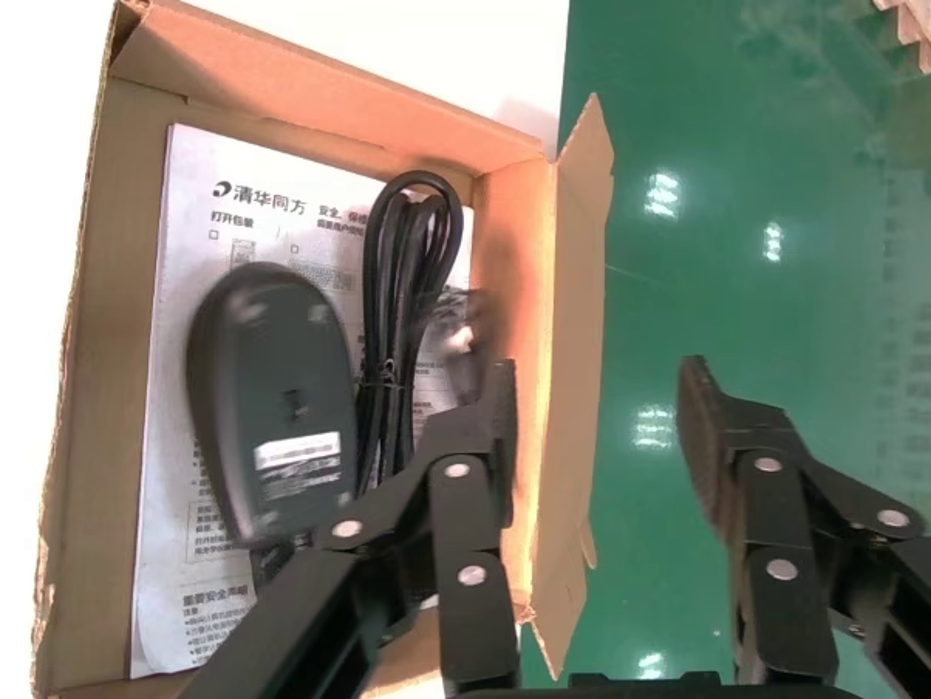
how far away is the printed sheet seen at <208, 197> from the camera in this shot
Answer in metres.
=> 0.266
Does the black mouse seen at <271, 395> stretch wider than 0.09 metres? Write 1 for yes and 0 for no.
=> 0
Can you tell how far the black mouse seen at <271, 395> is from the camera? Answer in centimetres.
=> 26.4
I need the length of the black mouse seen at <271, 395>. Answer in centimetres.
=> 11.0
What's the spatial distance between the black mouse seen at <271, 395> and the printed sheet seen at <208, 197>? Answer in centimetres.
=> 8.3
